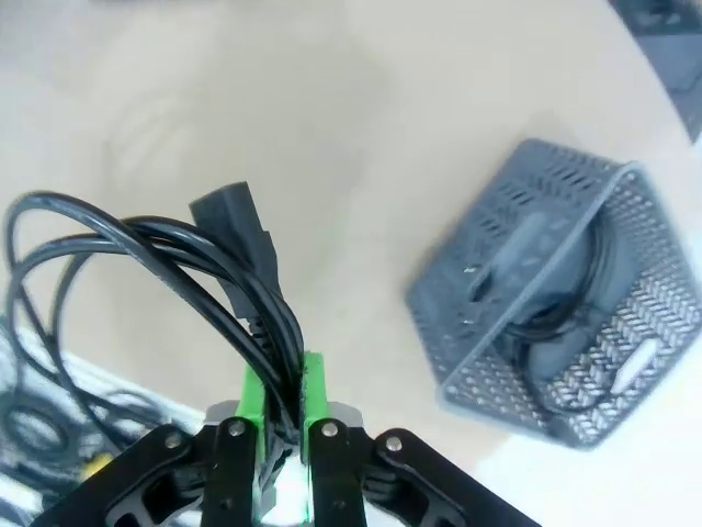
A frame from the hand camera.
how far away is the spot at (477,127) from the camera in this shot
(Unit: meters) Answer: 0.309 meters.
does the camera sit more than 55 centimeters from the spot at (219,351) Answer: No.
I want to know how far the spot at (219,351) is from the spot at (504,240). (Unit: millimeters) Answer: 274 millimeters.
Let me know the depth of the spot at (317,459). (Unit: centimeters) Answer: 8.8 centimeters.
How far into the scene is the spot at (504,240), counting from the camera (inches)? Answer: 11.3 inches.
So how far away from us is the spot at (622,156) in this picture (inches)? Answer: 13.6 inches.
